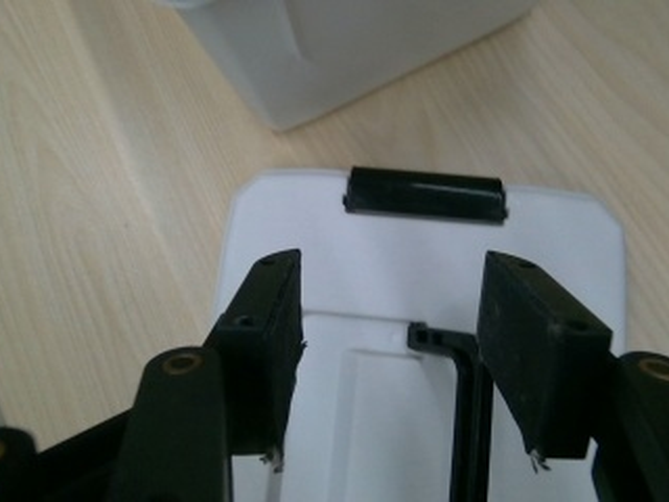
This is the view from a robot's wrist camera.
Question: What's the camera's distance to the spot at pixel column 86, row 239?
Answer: Close to 237 mm.

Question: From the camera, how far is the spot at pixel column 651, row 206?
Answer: Somewhere near 216 mm.

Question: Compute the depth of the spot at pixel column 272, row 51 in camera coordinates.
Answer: Approximately 161 mm.

